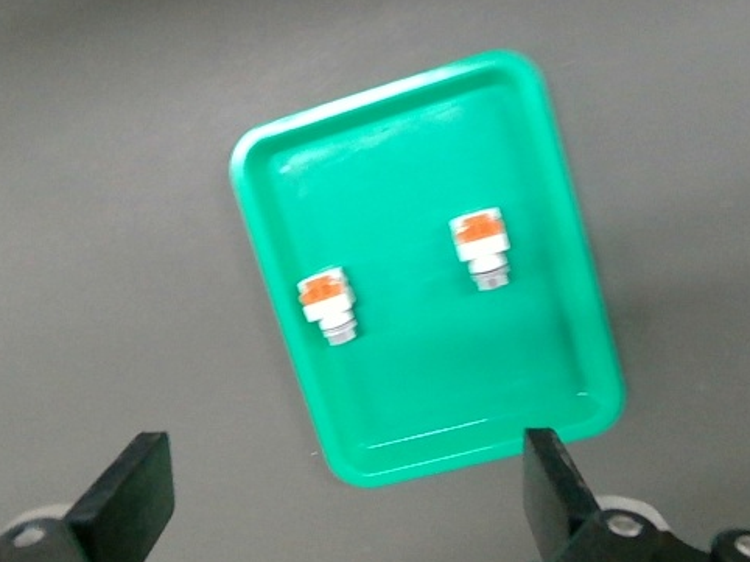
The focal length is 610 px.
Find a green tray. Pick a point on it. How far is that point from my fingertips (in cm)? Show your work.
Where the fingertips would meet: at (349, 469), depth ≈ 16.4 cm
Green tray: at (353, 184), depth ≈ 52.5 cm
Forward = object depth - fingertip depth = 52.5 - 16.4 = 36.1 cm
Right of the fingertips ≈ -1.9 cm
Down from the fingertips ≈ -11.2 cm
Straight-line distance = √(forward² + right² + down²) = √(36.1² + (-1.9)² + (-11.2)²) = 37.8 cm
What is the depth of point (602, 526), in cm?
10.5
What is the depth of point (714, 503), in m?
0.539
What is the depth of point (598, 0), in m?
0.484
